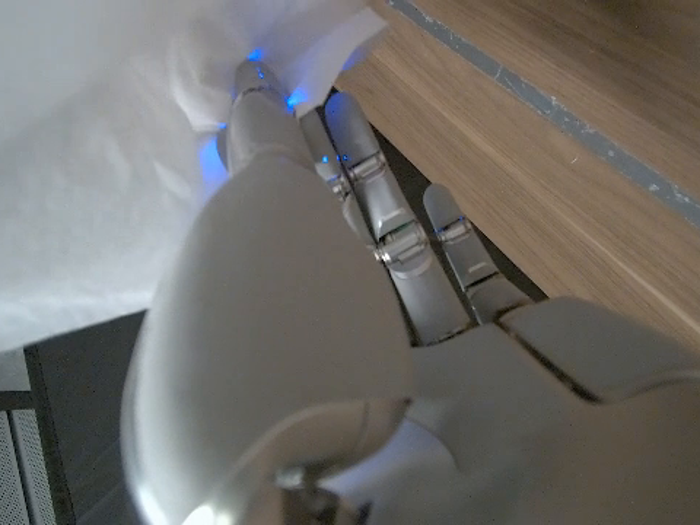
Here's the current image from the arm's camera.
What distance is point column 608, row 47 from the camera at in cm? Roughly is fine.
Answer:
21 cm
How far does point column 691, row 110 sit from point column 476, row 181 in cm? Roughly is fine.
Answer:
25 cm
How much distance separates the camera from point column 604, row 226 in cm? Roughly is fine.
Answer:
31 cm
What's nearer the camera in this picture, point column 500, row 83 or point column 691, row 110?
Answer:
point column 691, row 110
Which lies at the greater depth: point column 476, row 181 or point column 537, row 92?
Answer:
point column 476, row 181
Depth reading at point column 671, row 107 in cm? Roughly is fine.
Answer:
21 cm
